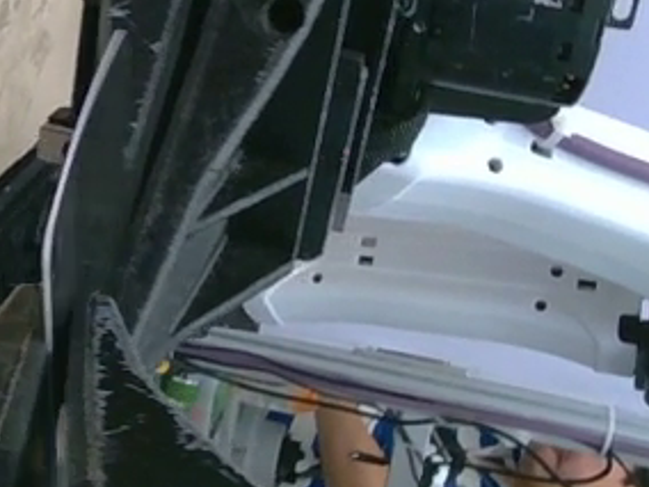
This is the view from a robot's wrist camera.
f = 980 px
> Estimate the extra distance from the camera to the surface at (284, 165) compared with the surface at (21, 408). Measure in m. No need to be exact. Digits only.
0.13
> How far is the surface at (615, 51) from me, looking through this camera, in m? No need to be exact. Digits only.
0.77
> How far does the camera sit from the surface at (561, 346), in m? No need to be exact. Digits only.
0.50
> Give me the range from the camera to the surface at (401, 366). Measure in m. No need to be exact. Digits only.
0.88
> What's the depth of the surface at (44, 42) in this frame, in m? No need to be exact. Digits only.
0.57
